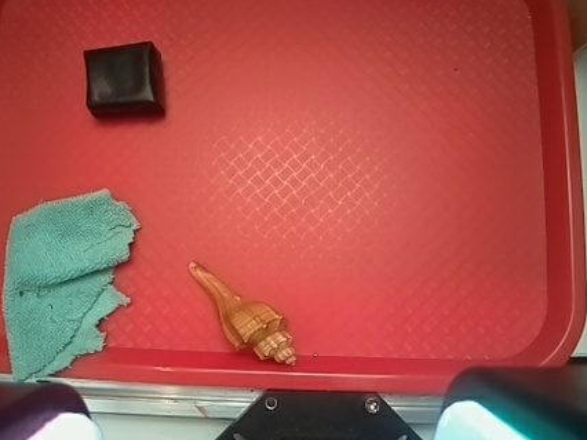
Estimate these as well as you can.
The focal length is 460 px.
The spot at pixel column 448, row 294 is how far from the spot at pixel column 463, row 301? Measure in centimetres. About 1.1 centimetres apart.
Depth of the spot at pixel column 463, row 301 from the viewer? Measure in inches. Its depth is about 12.3 inches.
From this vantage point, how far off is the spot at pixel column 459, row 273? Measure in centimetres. Approximately 31.7 centimetres.
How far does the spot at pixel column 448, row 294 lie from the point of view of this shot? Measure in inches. Depth: 12.3 inches.
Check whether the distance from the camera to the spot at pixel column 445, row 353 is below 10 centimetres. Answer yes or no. no
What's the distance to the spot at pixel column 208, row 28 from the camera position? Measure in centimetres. Maybe 33.2 centimetres.
